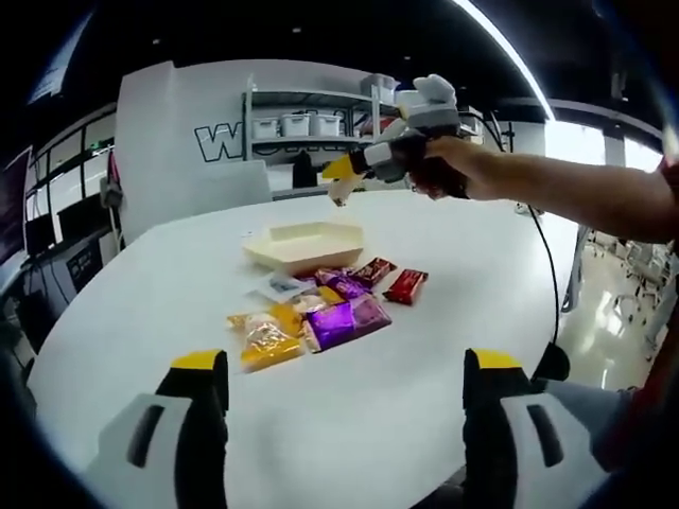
Q1. Which one is more distant from the lens: the shelving at (x=318, y=133) or point (x=341, y=155)?
A1. Point (x=341, y=155).

Q2. please estimate depth for the cream container at (x=305, y=245)
Roughly is fine.
A2. ~17 inches.

Q3. Please report the distance between the lens and the white tabletop at (x=446, y=350). Roughly is fine.
A3. ~7 inches.

